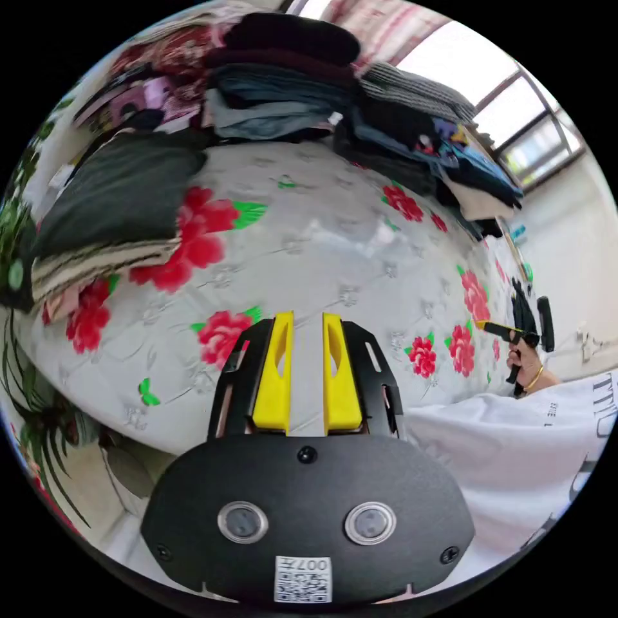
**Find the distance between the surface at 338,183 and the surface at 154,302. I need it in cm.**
I get 47.7 centimetres.

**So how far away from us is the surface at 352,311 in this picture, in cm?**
31.0 centimetres or so.

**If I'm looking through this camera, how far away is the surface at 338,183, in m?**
About 0.391 metres.

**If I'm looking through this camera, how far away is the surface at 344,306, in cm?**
About 30.8 centimetres.

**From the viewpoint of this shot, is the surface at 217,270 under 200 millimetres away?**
no

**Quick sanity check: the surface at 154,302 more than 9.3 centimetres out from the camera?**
yes

